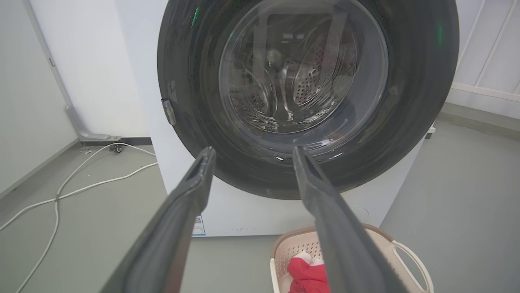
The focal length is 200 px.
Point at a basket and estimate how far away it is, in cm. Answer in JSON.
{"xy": [300, 240], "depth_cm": 50.3}
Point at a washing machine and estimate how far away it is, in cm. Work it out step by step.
Pixel: (269, 75)
Edges: (147, 118), (434, 118)
Apparent size = 434 - 147 = 287 px
Real size ≈ 54.5 cm
Distance = focal length * real size / apparent size = 200 * 54.5 / 287 = 38.0 cm
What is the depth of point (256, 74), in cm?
40.9
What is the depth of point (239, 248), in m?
0.608
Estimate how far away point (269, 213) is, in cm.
56.2
